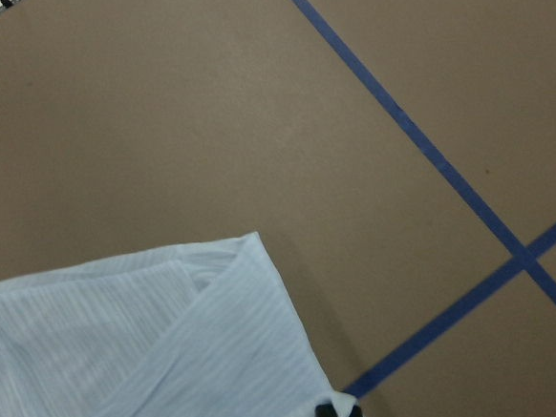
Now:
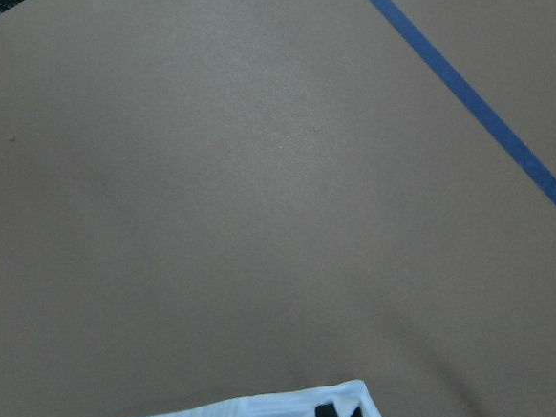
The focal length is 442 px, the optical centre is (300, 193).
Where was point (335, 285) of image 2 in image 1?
[302, 224]
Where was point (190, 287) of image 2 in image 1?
[197, 227]
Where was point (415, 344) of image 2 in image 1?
[358, 263]
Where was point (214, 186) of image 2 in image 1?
[214, 156]
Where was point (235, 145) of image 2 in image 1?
[229, 126]
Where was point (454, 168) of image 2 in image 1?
[391, 138]
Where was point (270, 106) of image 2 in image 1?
[255, 96]
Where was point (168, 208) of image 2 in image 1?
[181, 172]
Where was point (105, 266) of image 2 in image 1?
[136, 214]
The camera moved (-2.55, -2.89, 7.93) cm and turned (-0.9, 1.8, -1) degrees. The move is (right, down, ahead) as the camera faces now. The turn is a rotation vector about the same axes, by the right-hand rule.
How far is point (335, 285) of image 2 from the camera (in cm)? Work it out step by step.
Same point in image 1: (302, 224)
Lens distortion: small
Without the rotation = (302, 224) rotated by (0.9, -1.8, 1) degrees = (288, 217)
Parallax in y = 217 - 285 = -68 px
Pixels from centre = 217 - 193 = 24 px
Depth = (focal length * move down - pixels from centre * move ahead) / parallax = (442 * (-2.89) - 24 * 7.93) / (-68) = (-1277.38 - 190.32) / (-68) = -1467.7 / (-68) = 21.6 cm
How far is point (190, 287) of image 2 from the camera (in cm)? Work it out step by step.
Same point in image 1: (197, 227)
Lens distortion: small
Without the rotation = (197, 227) rotated by (0.9, -1.8, 1) degrees = (182, 218)
Parallax in y = 218 - 287 = -69 px
Pixels from centre = 218 - 193 = 25 px
Depth = (focal length * move down - pixels from centre * move ahead) / parallax = (442 * (-2.89) - 25 * 7.93) / (-69) = (-1277.38 - 198.25) / (-69) = -1475.63 / (-69) = 21.4 cm
